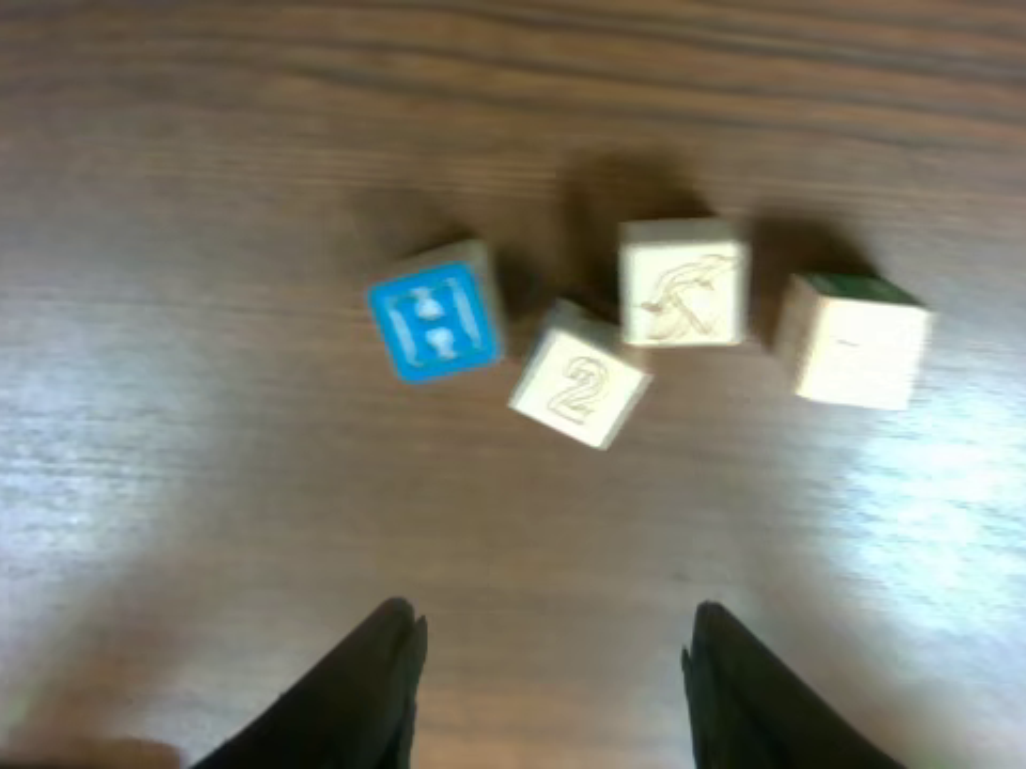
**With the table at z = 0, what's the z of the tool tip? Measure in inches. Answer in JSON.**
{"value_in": 5.6}

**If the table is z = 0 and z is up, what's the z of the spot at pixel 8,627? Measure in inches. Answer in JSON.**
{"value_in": 0.0}

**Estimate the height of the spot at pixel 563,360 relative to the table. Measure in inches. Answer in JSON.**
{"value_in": 0.8}

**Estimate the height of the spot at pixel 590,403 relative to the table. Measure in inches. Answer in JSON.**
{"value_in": 0.9}

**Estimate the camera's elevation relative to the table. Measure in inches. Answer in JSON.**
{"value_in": 8.5}

